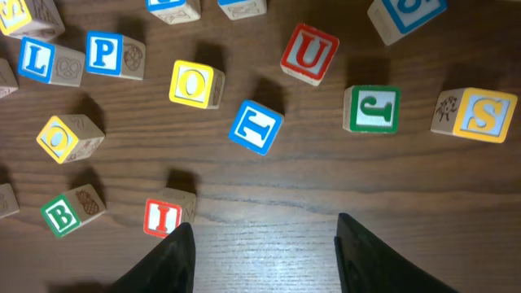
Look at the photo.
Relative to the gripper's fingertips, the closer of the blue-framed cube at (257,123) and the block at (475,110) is the blue-framed cube.
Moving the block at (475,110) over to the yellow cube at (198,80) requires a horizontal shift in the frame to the left.
